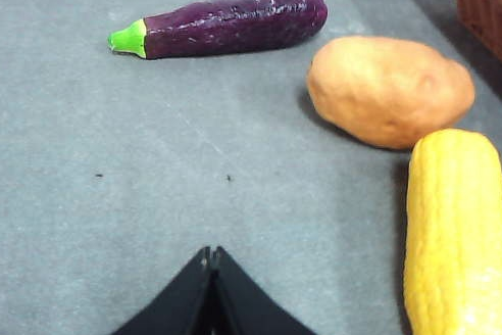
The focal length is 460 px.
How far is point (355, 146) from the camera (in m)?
0.288
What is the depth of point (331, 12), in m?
0.423
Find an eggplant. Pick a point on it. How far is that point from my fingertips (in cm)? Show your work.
Where the fingertips would meet: pixel (211, 261), depth ≈ 13.3 cm
Eggplant: pixel (224, 22), depth ≈ 34.1 cm
Ahead = object depth - fingertip depth = 34.1 - 13.3 = 20.8 cm
Right of the fingertips ≈ 1.0 cm
Down from the fingertips ≈ -13.4 cm
Distance = sqrt(ahead^2 + right^2 + down^2) = sqrt(20.8^2 + 1.0^2 + (-13.4)^2) = 24.8 cm
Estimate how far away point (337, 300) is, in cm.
21.0
